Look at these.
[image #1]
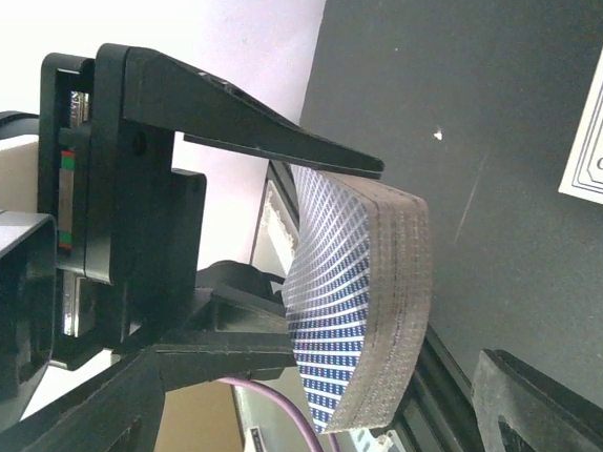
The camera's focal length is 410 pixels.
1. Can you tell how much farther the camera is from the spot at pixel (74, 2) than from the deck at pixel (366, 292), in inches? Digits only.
13.6
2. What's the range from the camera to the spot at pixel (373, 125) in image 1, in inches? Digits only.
13.8
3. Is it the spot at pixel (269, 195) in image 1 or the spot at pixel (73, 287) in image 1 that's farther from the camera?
spot at pixel (269, 195) in image 1
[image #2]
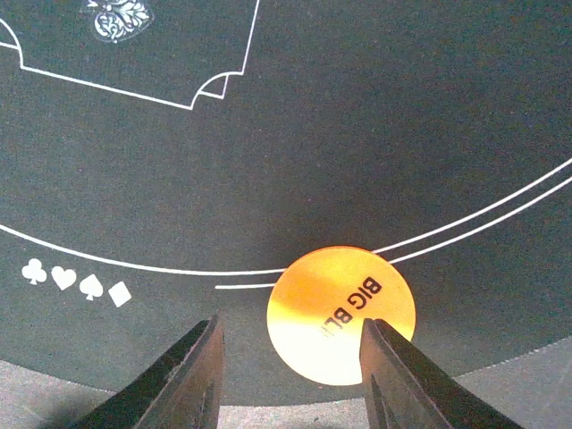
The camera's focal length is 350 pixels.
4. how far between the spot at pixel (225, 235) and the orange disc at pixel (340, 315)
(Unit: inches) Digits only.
1.8
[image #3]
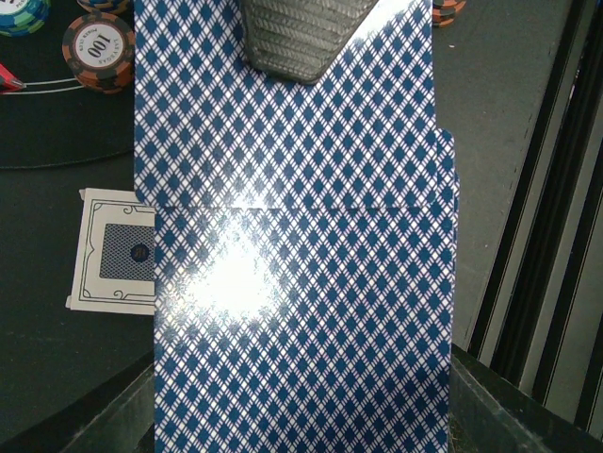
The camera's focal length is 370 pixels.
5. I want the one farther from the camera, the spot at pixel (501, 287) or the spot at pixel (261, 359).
spot at pixel (501, 287)
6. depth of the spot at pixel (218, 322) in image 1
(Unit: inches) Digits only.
7.0
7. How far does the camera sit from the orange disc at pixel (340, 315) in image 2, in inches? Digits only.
4.5
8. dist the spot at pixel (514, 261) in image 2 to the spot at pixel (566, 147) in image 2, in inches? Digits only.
1.5
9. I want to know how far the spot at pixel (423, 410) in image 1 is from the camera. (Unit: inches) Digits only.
11.2
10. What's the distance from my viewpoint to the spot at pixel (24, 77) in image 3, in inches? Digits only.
8.5
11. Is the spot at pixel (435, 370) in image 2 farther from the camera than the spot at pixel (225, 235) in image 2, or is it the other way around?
spot at pixel (225, 235) in image 2
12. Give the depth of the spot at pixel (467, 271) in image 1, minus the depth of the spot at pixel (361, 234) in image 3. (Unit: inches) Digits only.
6.9
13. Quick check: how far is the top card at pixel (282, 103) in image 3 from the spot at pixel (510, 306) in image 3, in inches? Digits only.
8.4
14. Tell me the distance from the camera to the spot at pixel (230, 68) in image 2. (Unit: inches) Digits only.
4.3
